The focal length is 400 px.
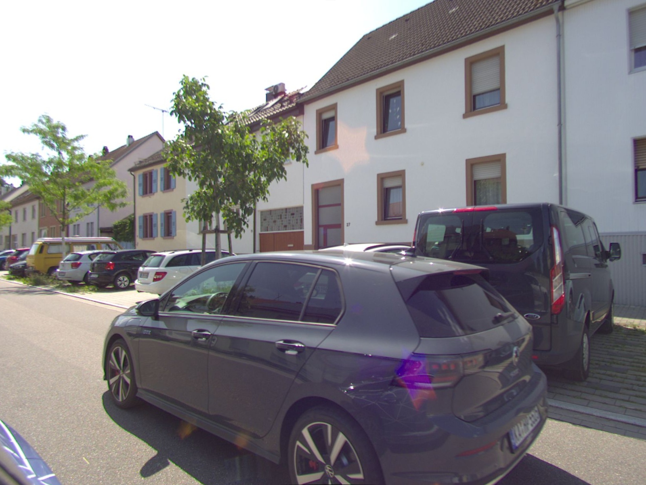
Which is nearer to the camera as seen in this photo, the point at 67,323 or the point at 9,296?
the point at 67,323

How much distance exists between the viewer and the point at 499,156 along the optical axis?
1145 cm

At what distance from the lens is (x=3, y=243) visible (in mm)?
58887

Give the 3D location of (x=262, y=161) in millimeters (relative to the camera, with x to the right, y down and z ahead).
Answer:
(-1320, -1719, 8872)

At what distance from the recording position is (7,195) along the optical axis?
77.9m

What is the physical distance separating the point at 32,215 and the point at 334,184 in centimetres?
4827

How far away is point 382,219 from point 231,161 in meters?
6.49

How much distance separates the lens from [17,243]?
2096 inches

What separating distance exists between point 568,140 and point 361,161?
6.84m

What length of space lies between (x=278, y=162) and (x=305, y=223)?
8629 mm

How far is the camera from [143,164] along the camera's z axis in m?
30.1

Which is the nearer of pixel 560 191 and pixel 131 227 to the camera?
pixel 560 191

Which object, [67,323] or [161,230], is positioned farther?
[161,230]

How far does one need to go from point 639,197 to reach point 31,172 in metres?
22.2

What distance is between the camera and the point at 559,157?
10.4m

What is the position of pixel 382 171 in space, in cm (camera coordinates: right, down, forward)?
(214, -246, 1436)

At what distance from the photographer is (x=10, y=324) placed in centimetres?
860

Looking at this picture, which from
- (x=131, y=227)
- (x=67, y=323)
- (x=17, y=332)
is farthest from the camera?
(x=131, y=227)

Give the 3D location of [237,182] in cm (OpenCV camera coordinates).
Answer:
(-198, -135, 939)

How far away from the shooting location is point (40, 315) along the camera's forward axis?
387 inches

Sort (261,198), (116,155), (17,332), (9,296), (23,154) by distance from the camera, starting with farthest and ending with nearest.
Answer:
(116,155), (23,154), (9,296), (261,198), (17,332)

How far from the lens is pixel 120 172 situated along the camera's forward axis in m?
35.4

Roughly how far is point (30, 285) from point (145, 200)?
11.5 meters
